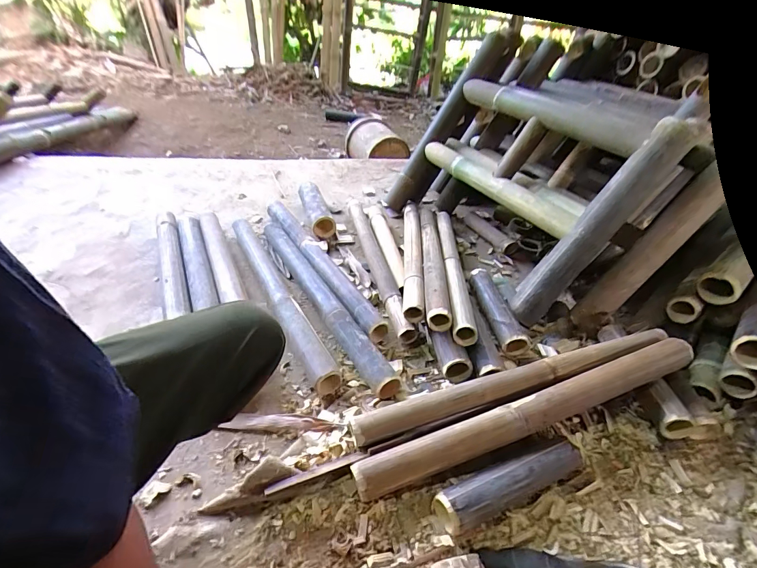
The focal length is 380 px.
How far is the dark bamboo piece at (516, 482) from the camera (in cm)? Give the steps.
Edges: (438, 520), (577, 449)
Physical size ≈ 24.0 cm
Apparent size = √((577 − 438)² + (520 − 449)²) = 156 px
Depth = focal length × physical size / apparent size = 380 × 24.0 / 156 = 58.5 cm
